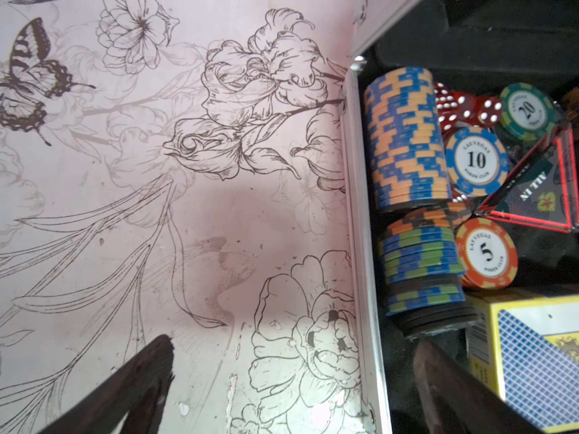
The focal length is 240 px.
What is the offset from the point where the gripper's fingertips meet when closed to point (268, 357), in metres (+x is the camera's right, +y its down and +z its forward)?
(-0.015, 0.031, 0.053)

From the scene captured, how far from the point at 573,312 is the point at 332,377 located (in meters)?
0.14

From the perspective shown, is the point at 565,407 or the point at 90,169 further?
the point at 90,169

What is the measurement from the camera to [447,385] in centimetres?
8.2

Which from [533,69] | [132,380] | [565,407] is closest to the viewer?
[132,380]

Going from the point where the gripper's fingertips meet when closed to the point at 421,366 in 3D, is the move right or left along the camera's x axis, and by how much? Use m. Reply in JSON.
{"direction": "right", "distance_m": 0.050}

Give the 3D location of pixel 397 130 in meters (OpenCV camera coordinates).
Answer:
(0.058, -0.044, 0.129)

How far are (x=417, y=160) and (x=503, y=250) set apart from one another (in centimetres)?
7.4

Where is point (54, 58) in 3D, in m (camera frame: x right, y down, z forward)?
(-0.162, -0.103, 0.170)

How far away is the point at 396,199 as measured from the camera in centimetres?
12.9

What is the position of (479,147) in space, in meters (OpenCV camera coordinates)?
(0.113, -0.039, 0.141)

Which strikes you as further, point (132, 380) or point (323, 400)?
point (323, 400)

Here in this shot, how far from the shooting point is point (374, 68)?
14.3 cm

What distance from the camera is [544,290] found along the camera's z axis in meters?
0.14

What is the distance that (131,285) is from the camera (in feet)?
0.50

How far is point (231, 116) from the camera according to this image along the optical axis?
0.17 m

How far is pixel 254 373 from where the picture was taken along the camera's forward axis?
148 millimetres

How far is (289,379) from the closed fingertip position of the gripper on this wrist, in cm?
6.7

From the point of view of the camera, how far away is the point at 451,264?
0.12 metres

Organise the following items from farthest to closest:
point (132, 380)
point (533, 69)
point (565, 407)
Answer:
point (533, 69) > point (565, 407) > point (132, 380)

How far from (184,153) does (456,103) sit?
17.7 centimetres

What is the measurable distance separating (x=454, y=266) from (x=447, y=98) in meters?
0.10

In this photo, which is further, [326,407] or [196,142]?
[196,142]

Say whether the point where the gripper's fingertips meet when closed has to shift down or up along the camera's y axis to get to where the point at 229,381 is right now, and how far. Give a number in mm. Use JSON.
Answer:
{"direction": "down", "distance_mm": 42}

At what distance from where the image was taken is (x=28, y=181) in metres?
0.16

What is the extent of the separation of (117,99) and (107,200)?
66 mm

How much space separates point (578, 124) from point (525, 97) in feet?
0.16
